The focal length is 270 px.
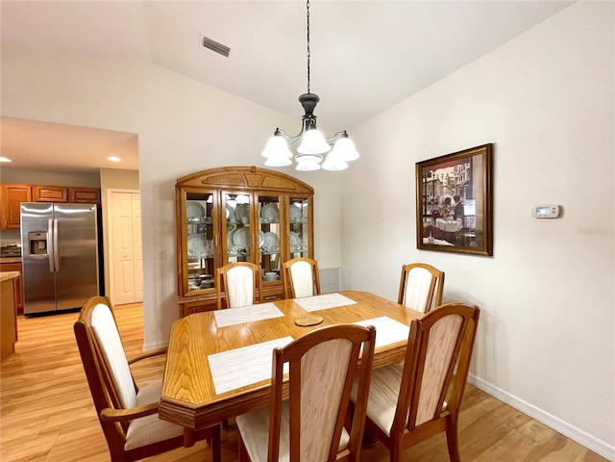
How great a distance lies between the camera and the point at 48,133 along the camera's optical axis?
290cm

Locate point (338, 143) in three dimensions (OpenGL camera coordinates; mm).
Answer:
(199, 553, -1723)

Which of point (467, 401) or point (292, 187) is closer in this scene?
point (467, 401)

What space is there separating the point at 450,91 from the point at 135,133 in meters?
3.15

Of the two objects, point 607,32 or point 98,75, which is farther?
point 98,75

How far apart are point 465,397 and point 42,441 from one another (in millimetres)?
2972

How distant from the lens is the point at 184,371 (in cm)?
118

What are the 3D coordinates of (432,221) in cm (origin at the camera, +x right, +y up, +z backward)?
(117, 9, -254)

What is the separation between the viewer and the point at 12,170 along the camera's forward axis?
443cm

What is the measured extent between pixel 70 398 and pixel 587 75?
424 centimetres

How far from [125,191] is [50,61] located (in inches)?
90.5

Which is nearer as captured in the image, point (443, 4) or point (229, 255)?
point (443, 4)

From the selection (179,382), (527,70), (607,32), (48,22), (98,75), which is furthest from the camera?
(98,75)

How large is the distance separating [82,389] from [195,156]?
8.05ft

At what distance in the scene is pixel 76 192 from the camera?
4535 mm

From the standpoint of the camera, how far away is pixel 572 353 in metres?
1.69

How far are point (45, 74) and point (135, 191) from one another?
7.54ft

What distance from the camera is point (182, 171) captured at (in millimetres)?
3107

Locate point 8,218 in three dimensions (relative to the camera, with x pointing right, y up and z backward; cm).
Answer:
(-466, 20, -421)

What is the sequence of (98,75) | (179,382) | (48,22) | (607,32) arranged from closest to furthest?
(179,382) → (607,32) → (48,22) → (98,75)

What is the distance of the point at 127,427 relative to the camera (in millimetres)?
1260

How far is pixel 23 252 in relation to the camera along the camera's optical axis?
3.96m

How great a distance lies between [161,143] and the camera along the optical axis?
3.02 m
